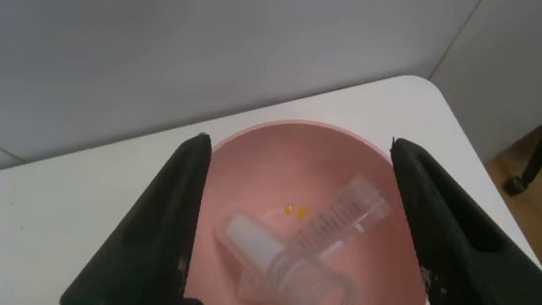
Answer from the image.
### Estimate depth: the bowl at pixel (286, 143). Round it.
0.21 m

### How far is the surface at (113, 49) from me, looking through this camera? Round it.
0.20 m

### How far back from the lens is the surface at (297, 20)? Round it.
0.22 m

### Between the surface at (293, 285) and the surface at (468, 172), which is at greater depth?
the surface at (468, 172)

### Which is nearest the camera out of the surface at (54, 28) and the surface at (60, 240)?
the surface at (54, 28)

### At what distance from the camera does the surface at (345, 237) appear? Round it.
0.20 m

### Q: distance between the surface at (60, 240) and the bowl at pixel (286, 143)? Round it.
0.19 m

